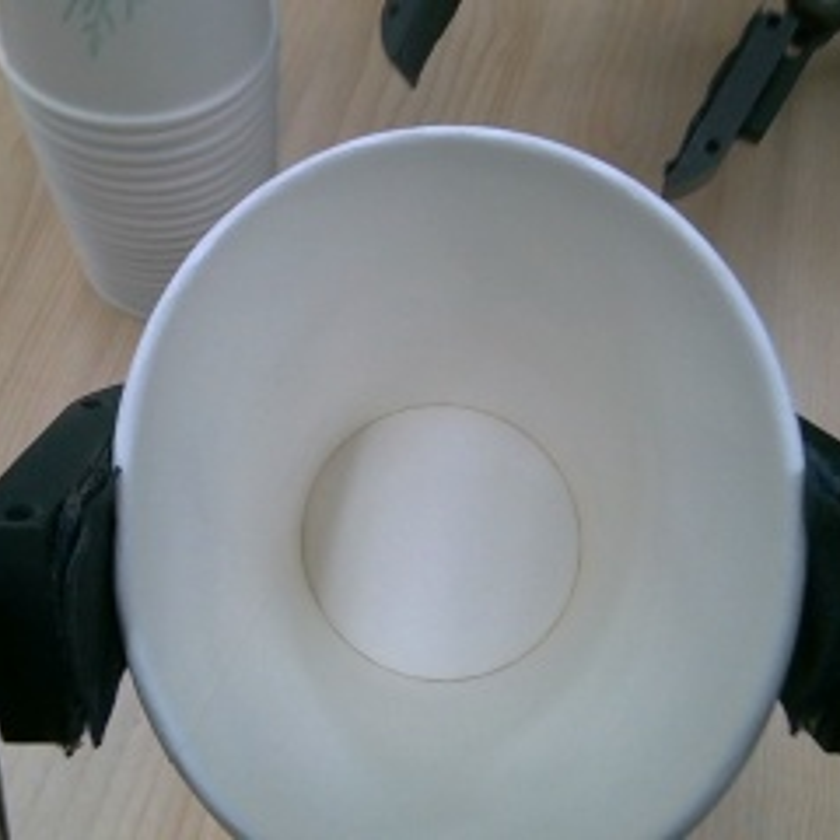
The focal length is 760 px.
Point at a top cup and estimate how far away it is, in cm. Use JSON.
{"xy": [134, 64], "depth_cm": 17.0}
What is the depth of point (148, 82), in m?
0.17
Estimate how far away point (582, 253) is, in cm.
9.2
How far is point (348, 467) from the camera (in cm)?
14.3
